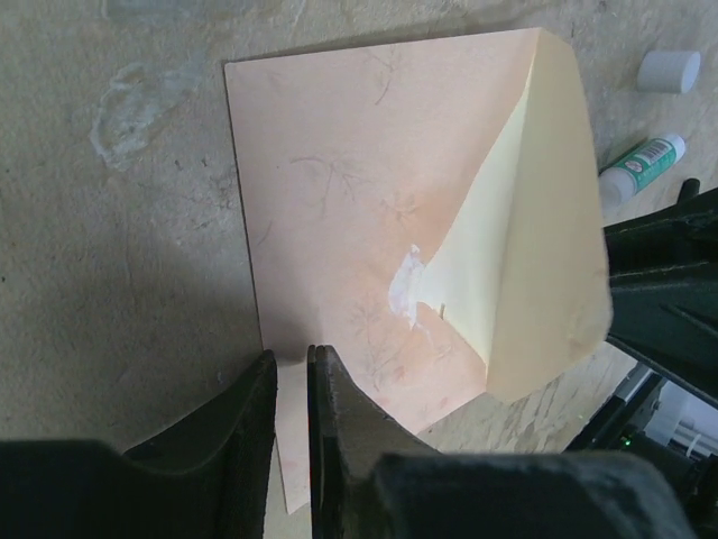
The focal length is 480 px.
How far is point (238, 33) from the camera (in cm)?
10.9
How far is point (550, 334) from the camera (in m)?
0.179
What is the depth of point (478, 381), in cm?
24.3
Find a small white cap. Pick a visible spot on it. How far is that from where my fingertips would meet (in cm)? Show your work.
Where the fingertips would meet: pixel (297, 353), depth ≈ 14.8 cm
Small white cap: pixel (668, 73), depth ≈ 23.6 cm
Ahead = object depth - fingertip depth = 23.6 - 14.8 = 8.8 cm
Right of the fingertips ≈ 17.9 cm
Down from the fingertips ≈ -12.3 cm
Total distance = √(ahead² + right² + down²) = √(8.8² + 17.9² + (-12.3)²) = 23.4 cm
